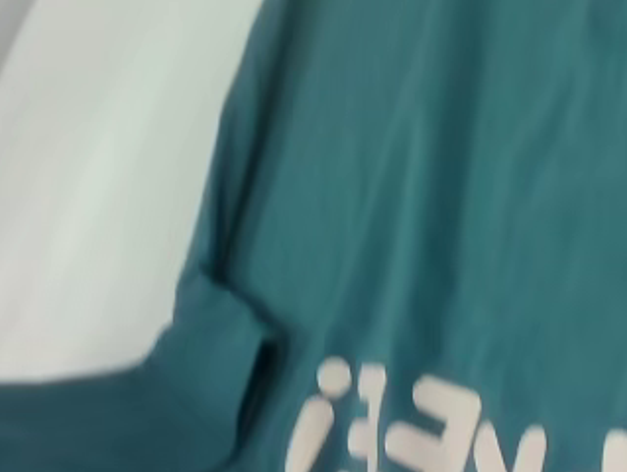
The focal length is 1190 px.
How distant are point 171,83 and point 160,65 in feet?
0.095

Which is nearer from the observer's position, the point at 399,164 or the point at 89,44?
the point at 399,164

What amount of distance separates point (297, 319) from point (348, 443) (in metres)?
0.078

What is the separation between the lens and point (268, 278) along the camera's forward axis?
54.4 cm

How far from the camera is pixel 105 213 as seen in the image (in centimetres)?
72.3

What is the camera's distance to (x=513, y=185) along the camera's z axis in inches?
17.22

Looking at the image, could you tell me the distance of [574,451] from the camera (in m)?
0.372

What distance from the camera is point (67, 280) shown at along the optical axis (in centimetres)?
72.4

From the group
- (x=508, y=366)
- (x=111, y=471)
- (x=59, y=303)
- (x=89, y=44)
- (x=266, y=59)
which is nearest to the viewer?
(x=508, y=366)

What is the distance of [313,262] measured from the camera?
0.529 meters

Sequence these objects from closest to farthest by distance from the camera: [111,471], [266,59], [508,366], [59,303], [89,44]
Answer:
[508,366]
[111,471]
[266,59]
[59,303]
[89,44]

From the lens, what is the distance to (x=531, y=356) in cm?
40.0

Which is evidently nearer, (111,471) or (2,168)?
(111,471)

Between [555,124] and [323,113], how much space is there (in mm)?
162

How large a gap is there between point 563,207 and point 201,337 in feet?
0.650

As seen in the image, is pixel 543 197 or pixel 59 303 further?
pixel 59 303

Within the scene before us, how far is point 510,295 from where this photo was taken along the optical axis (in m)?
0.418

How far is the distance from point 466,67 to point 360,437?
14.9 cm

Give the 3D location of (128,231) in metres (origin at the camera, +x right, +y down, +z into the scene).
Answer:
(-0.104, -0.003, 0.691)

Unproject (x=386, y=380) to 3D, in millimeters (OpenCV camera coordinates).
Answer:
(28, 55, 455)

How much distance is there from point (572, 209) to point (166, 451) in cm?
20.4

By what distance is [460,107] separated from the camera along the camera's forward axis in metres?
0.464

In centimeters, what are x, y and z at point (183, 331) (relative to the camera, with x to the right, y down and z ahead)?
(-5.9, 4.4, 56.0)
